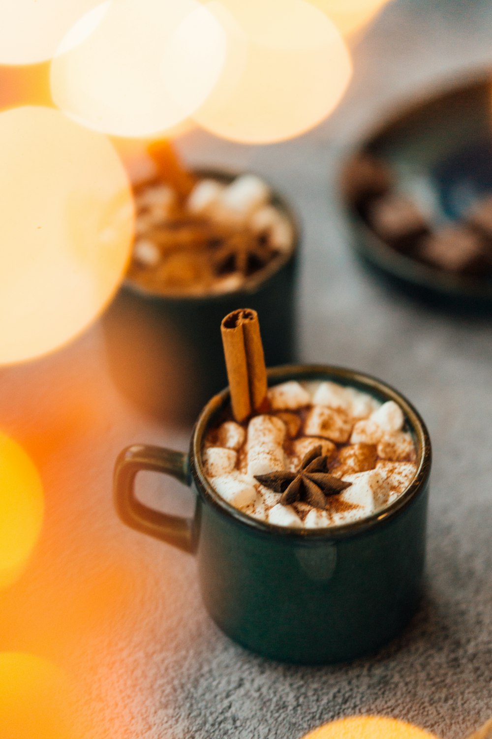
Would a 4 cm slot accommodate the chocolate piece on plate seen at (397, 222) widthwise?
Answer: Yes.
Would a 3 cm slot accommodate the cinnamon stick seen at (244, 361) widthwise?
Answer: Yes.
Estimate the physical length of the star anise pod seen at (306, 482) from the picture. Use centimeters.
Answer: 3.2
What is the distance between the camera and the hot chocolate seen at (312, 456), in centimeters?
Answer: 38.0
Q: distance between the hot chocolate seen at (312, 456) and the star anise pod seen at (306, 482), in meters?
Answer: 0.016
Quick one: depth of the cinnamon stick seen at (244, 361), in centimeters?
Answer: 38.3
